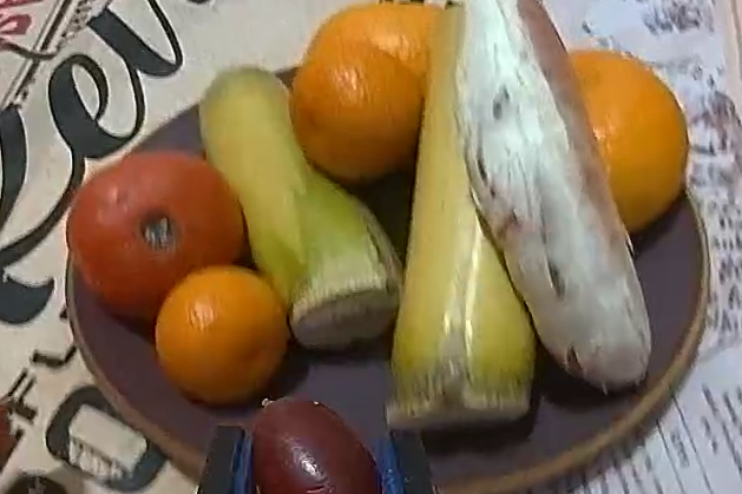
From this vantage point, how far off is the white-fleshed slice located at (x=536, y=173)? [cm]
Maybe 13.8 cm.
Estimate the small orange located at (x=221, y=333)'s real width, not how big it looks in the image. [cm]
Somewhere near 3.4 cm.
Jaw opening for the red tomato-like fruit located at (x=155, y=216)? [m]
It's about 0.047 m across.
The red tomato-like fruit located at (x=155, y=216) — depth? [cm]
It's roughly 18.4 cm from the lens.
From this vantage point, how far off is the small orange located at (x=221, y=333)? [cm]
Somewhere near 17.4 cm.
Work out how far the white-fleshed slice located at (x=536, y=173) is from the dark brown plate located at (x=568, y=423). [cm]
Roughly 6.0 cm in a straight line.
